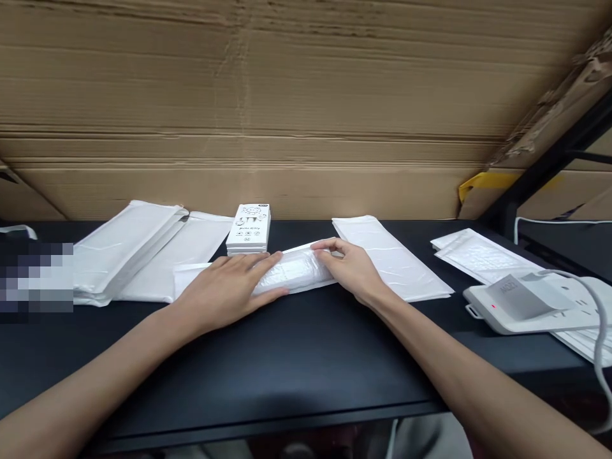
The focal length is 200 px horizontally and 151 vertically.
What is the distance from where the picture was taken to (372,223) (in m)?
0.450

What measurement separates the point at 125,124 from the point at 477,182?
2.265 feet

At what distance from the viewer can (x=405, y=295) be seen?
29.5cm

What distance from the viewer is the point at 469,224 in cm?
55.3

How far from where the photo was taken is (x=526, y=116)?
14.48 inches

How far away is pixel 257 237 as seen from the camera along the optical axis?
34.0 centimetres

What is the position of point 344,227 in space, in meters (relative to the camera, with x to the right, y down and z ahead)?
(0.082, -0.007, 0.430)

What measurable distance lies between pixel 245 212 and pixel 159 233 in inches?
6.15

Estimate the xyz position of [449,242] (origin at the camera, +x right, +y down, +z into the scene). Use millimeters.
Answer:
(283, 32, 400)

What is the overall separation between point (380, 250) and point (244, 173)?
13.01 inches

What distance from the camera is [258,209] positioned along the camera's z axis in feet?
1.350

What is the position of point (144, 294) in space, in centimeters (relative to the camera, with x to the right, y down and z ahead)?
(-21.8, 11.4, 26.0)

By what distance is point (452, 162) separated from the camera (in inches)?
16.99

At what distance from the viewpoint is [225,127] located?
32.4 cm

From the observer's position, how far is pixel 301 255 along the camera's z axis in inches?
11.94

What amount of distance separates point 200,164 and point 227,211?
13.8 cm

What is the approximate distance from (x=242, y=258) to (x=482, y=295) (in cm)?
34.4

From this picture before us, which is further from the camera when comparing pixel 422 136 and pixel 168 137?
pixel 422 136

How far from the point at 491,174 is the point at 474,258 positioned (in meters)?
0.260
